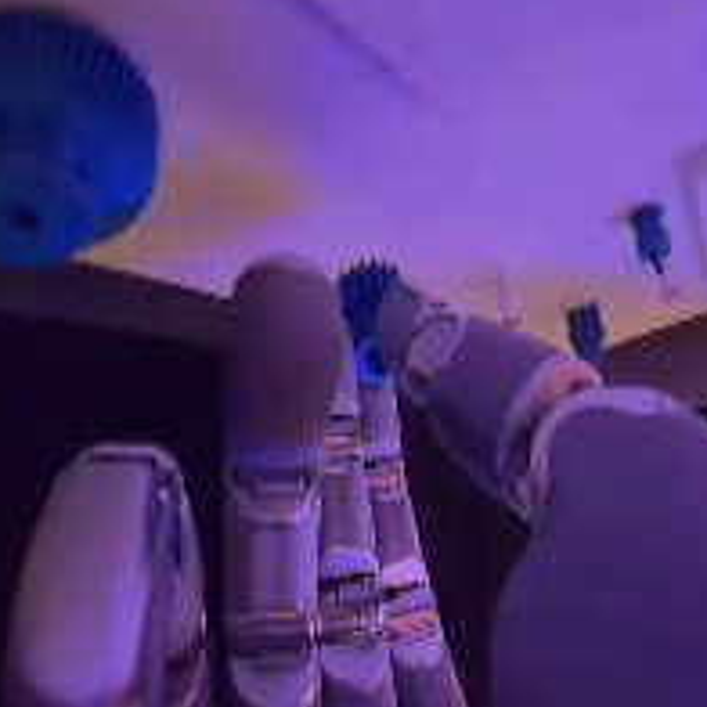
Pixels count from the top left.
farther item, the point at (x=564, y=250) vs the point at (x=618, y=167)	the point at (x=564, y=250)
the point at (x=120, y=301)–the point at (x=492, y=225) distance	5.7 in
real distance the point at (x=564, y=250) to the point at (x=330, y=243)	3.7 in
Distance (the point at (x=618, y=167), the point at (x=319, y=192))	3.7 in
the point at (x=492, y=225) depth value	6.7 in
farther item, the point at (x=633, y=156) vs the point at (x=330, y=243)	the point at (x=330, y=243)
